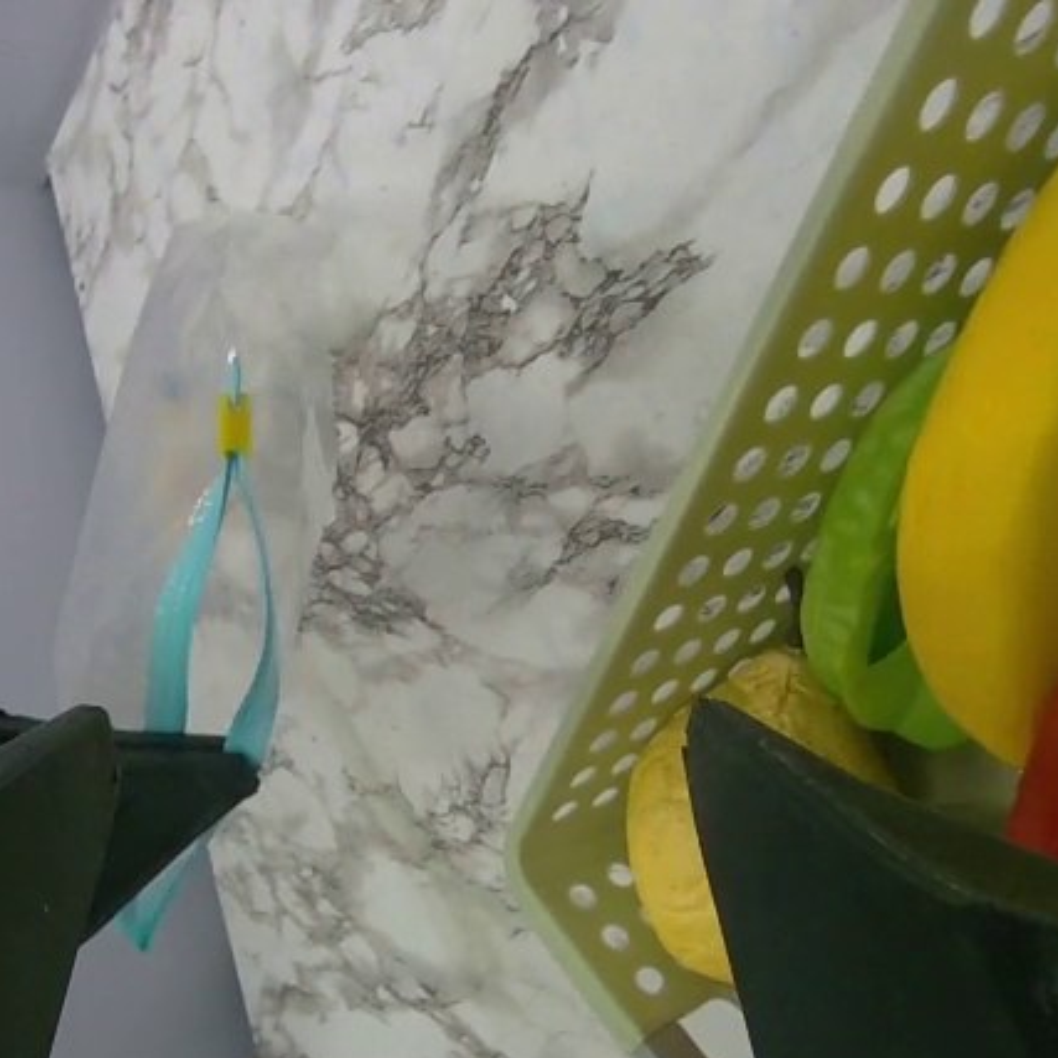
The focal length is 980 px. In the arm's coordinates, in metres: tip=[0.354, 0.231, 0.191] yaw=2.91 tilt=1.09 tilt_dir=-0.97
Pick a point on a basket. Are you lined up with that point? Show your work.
Basket: at (984, 92)
Where the gripper would land, going straight down: (862, 605)
Gap right in the image: about 0.023 m
Gap up in the image: about 0.100 m
Image right, in the arm's axes = (cos(yaw), sin(yaw)) = (cos(2.91), sin(2.91)) = (-0.973, 0.230)
Image up, in the arm's axes = (-sin(yaw), cos(yaw)) = (-0.230, -0.973)
Move = gap right * image right + gap up * image up = 0.023 * (-0.973, 0.230) + 0.100 * (-0.230, -0.973) = (-0.045, -0.092) m
Goal = tip + move = (0.354, 0.231) + (-0.045, -0.092) = (0.309, 0.139) m
Distance to move = sqrt((-0.045)^2 + (-0.092)^2) = 0.102 m
Lined up (within 0.02 m)? 0.102 >= 0.02, so no
